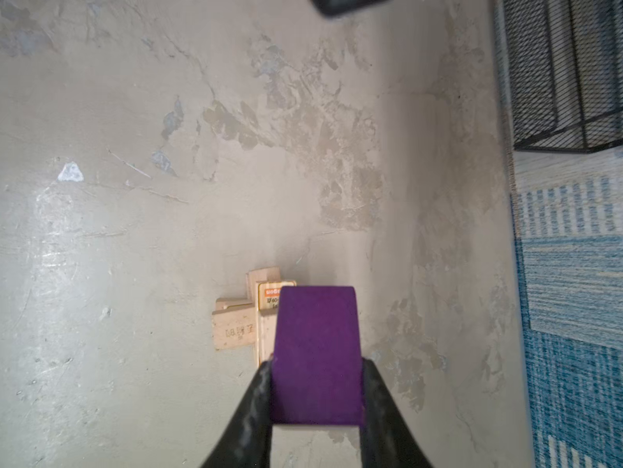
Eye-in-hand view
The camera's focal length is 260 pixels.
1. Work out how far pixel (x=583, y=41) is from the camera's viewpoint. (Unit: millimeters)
323
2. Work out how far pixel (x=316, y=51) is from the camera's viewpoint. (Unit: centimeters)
30.6
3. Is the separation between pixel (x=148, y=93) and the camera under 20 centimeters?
No.
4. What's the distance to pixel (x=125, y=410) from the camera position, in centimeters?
23.0
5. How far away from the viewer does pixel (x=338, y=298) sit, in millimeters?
97
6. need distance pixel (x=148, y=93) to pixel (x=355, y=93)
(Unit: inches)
8.8
